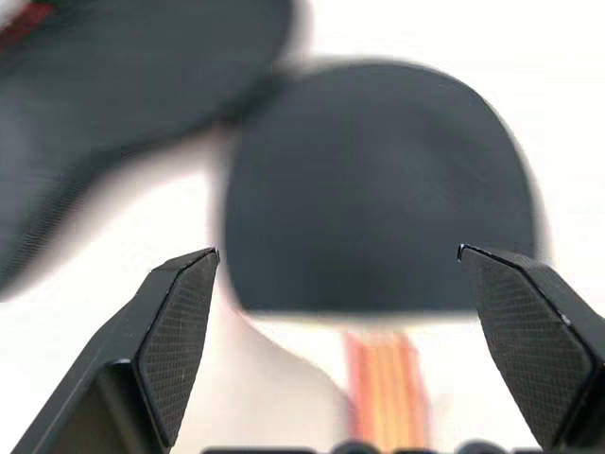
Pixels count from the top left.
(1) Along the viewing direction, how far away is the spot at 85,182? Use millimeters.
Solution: 192 mm
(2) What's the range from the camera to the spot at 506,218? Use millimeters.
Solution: 180 mm
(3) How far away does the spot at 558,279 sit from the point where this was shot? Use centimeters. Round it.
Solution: 7 cm
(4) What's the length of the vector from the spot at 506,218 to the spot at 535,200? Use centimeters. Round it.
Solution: 2 cm
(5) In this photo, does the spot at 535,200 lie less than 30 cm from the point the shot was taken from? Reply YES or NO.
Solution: YES
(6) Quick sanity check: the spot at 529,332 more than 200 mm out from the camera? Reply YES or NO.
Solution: NO
